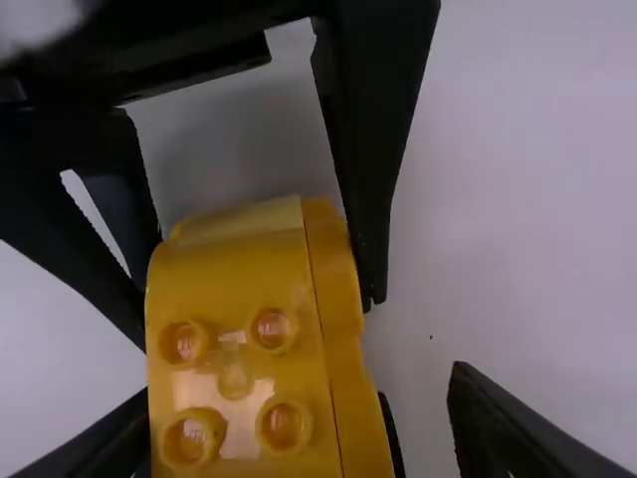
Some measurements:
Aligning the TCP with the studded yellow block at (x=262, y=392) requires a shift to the left.
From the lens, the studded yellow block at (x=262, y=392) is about 7.2 cm away.
